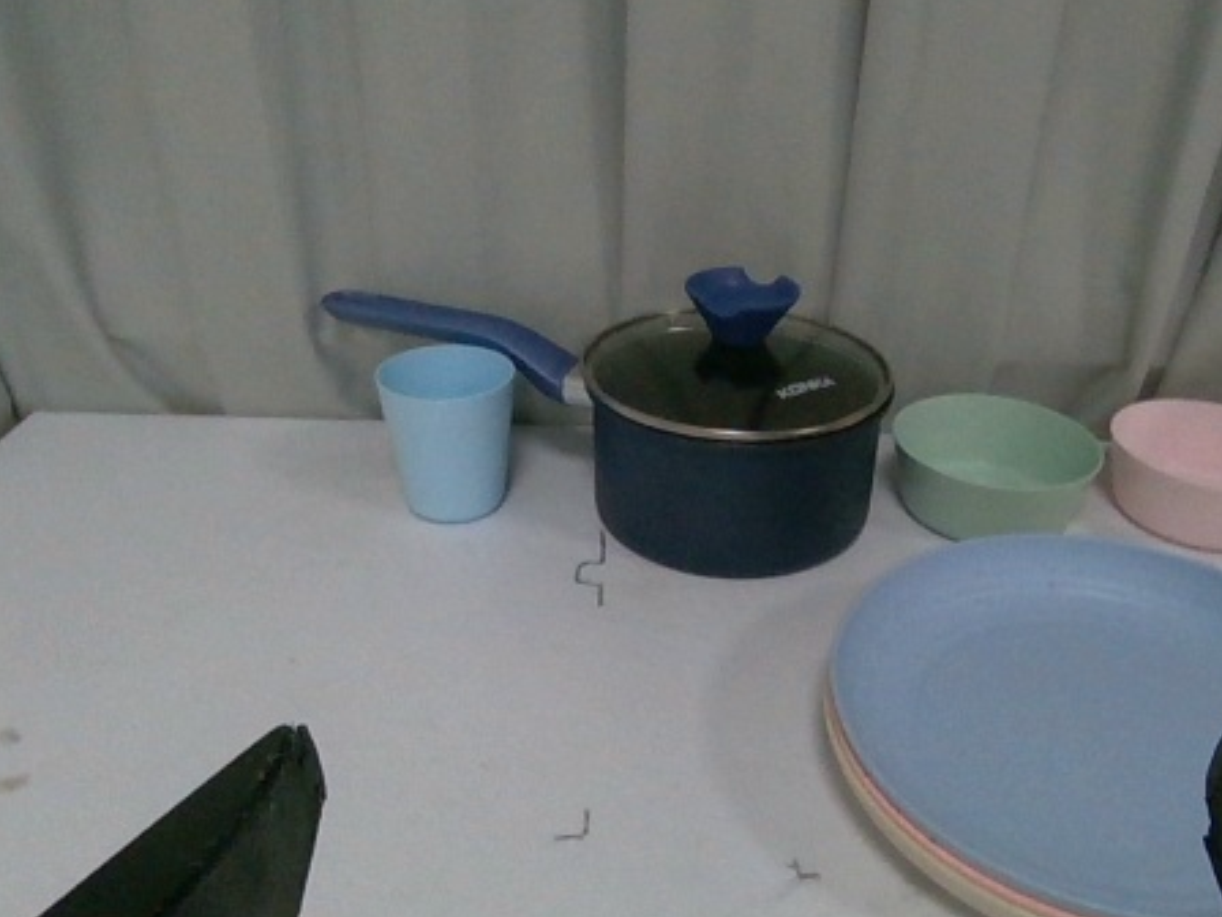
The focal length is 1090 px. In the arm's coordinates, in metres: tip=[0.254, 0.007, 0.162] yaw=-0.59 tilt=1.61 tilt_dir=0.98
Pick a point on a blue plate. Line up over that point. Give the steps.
Blue plate: pixel (1127, 716)
Where the gripper would land: below the image
Offset right in the image ~ 0.214 m
Offset up in the image ~ 0.299 m
Image right, in the arm's axes = (cos(yaw), sin(yaw)) = (cos(-0.59), sin(-0.59)) = (0.831, -0.556)
Image up, in the arm's axes = (-sin(yaw), cos(yaw)) = (0.556, 0.831)
Move = offset right * image right + offset up * image up = 0.214 * (0.831, -0.556) + 0.299 * (0.556, 0.831) = (0.344, 0.129) m
New position = tip + move = (0.254, 0.007) + (0.344, 0.129) = (0.598, 0.136) m
Length of the move = sqrt(0.344**2 + 0.129**2) = 0.367 m
Lined up to begin with (within 0.02 m)? 0.367 >= 0.02, so no
